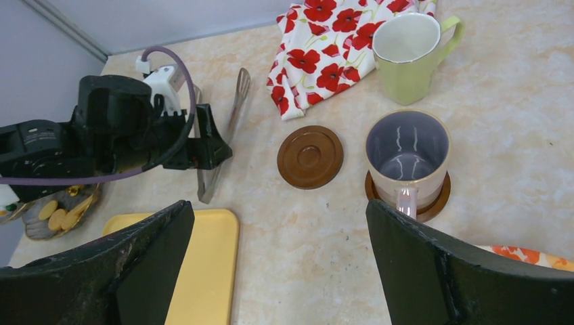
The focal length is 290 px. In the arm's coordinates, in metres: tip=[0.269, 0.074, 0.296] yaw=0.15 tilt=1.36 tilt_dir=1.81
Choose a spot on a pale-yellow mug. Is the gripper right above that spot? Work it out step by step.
Pale-yellow mug: at (395, 40)
Where the gripper would land: (361, 273)
Offset right in the image ≈ 0.094 m
Offset up in the image ≈ 0.288 m
Image right, in the arm's axes = (cos(yaw), sin(yaw)) = (cos(0.15), sin(0.15)) = (0.989, 0.149)
Image up, in the arm's axes = (-sin(yaw), cos(yaw)) = (-0.149, 0.989)
Move = offset right × image right + offset up × image up = 0.094 × (0.989, 0.149) + 0.288 × (-0.149, 0.989) = (0.050, 0.299) m
Target = tip + move = (0.269, 0.074) + (0.050, 0.299) = (0.319, 0.373) m
Distance to move = √(0.050² + 0.299²) = 0.303 m
Lined up (within 0.02 m)? 0.303 ≥ 0.02, so no
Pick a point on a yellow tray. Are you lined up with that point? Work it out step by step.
Yellow tray: at (202, 298)
Where the gripper would land: (361, 273)
Offset right in the image ≈ -0.247 m
Offset up in the image ≈ -0.026 m
Image right, in the arm's axes = (cos(yaw), sin(yaw)) = (cos(0.15), sin(0.15)) = (0.989, 0.149)
Image up, in the arm's axes = (-sin(yaw), cos(yaw)) = (-0.149, 0.989)
Move = offset right × image right + offset up × image up = -0.247 × (0.989, 0.149) + (-0.026) × (-0.149, 0.989) = (-0.240, -0.063) m
Target = tip + move = (0.269, 0.074) + (-0.240, -0.063) = (0.029, 0.011) m
Distance to move = √((-0.240)² + (-0.063)²) = 0.248 m
Lined up (within 0.02 m)? 0.248 ≥ 0.02, so no
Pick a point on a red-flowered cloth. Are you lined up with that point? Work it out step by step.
Red-flowered cloth: at (323, 61)
Where the gripper would land: (361, 273)
Offset right in the image ≈ -0.023 m
Offset up in the image ≈ 0.364 m
Image right, in the arm's axes = (cos(yaw), sin(yaw)) = (cos(0.15), sin(0.15)) = (0.989, 0.149)
Image up, in the arm's axes = (-sin(yaw), cos(yaw)) = (-0.149, 0.989)
Move = offset right × image right + offset up × image up = -0.023 × (0.989, 0.149) + 0.364 × (-0.149, 0.989) = (-0.077, 0.357) m
Target = tip + move = (0.269, 0.074) + (-0.077, 0.357) = (0.192, 0.431) m
Distance to move = √((-0.077)² + 0.357²) = 0.365 m
Lined up (within 0.02 m)? 0.365 ≥ 0.02, so no
